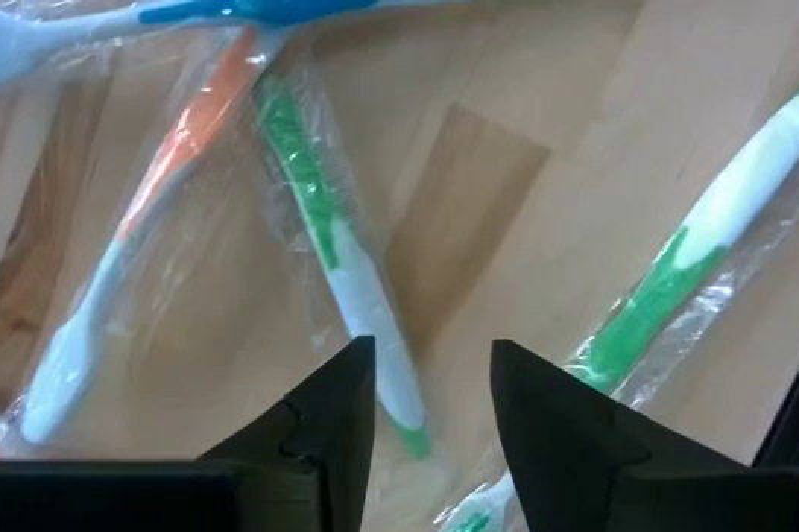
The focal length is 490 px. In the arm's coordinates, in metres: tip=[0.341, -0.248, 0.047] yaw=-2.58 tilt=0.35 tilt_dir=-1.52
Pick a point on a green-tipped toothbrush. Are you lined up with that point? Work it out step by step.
Green-tipped toothbrush: at (363, 304)
Where the gripper would land: (409, 345)
Offset right in the image ≈ -0.013 m
Offset up in the image ≈ 0.012 m
Image right, in the arm's axes = (cos(yaw), sin(yaw)) = (cos(-2.58), sin(-2.58)) = (-0.846, -0.533)
Image up, in the arm's axes = (-sin(yaw), cos(yaw)) = (0.533, -0.846)
Move = offset right × image right + offset up × image up = -0.013 × (-0.846, -0.533) + 0.012 × (0.533, -0.846) = (0.017, -0.003) m
New position = tip + move = (0.341, -0.248) + (0.017, -0.003) = (0.358, -0.251) m
Distance to move = √(0.017² + (-0.003)²) = 0.017 m
Lined up (within 0.02 m)? 0.017 < 0.02, so yes
